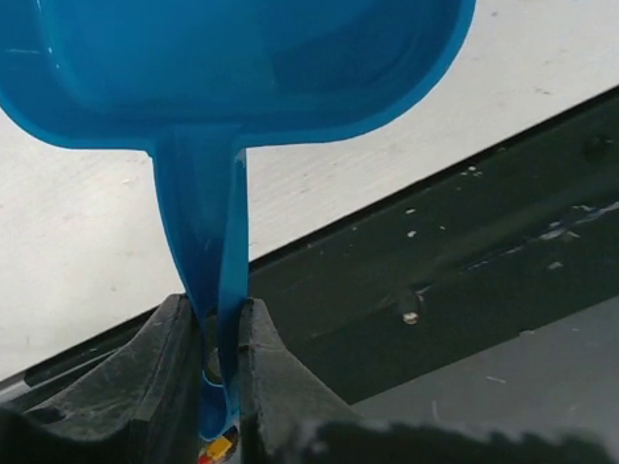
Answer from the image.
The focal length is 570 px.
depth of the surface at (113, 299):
311 mm
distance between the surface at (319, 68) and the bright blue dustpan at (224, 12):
26 mm
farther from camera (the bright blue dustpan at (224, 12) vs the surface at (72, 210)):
The surface at (72, 210)
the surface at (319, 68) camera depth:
137 mm
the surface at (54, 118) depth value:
132 mm
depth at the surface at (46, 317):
310 mm
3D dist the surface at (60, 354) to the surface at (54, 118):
237 mm
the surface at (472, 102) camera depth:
281 mm
